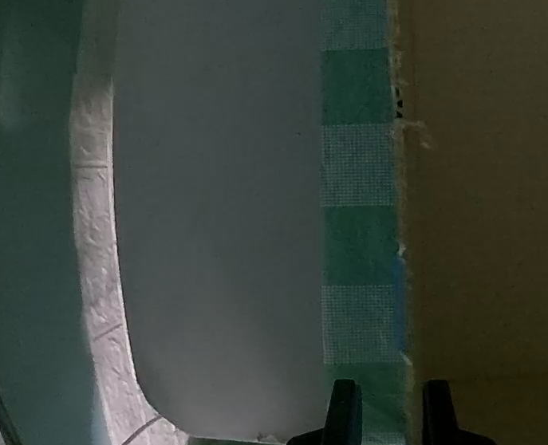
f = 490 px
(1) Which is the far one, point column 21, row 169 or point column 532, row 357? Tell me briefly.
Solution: Point column 21, row 169, by depth.
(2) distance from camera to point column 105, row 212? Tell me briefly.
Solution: 22.8 inches.
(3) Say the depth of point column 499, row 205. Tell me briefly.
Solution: Depth: 6.0 inches.
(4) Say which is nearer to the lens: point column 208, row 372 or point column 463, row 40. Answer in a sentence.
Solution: Point column 463, row 40 is closest.
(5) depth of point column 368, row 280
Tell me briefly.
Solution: 6.8 inches from the camera.
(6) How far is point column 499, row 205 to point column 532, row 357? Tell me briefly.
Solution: approx 2.2 inches
